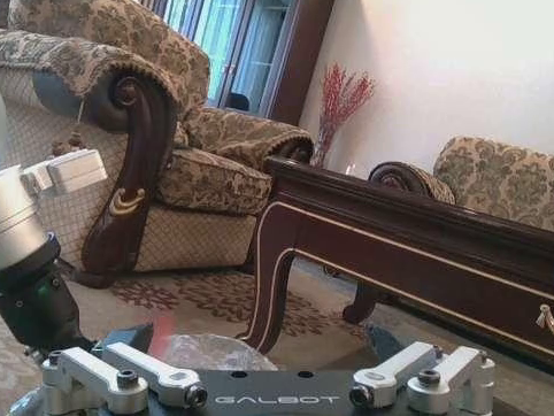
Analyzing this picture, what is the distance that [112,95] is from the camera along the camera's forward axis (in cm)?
114.1

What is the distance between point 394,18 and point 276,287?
107.76 inches

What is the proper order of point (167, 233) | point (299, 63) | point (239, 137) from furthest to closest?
point (299, 63) > point (239, 137) > point (167, 233)

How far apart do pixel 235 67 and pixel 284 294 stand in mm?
2694

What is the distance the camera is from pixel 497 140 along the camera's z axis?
9.366 ft

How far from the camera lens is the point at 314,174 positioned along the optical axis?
1024mm

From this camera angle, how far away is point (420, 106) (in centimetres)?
310.0

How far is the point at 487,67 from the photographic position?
9.562 ft

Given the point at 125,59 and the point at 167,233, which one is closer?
the point at 125,59

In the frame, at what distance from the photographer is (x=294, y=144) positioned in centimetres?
191.1

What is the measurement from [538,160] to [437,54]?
1.008m

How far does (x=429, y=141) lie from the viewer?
3.054 m

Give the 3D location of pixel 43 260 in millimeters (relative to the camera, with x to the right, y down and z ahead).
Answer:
(-161, 36, 296)

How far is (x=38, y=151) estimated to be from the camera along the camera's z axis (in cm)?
137.2

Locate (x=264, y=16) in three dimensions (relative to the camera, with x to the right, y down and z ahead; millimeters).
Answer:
(-95, -1406, 3367)

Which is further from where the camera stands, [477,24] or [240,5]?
[240,5]

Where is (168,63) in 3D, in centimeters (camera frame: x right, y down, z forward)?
(-48.9, -64.7, 201.2)

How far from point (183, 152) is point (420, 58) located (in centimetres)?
227.4

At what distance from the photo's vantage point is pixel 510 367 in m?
1.771

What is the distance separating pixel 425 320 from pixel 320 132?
5.329 feet

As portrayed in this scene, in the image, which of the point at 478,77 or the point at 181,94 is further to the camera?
the point at 478,77

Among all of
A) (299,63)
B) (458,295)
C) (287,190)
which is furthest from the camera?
(299,63)

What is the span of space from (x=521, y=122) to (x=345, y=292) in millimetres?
1566
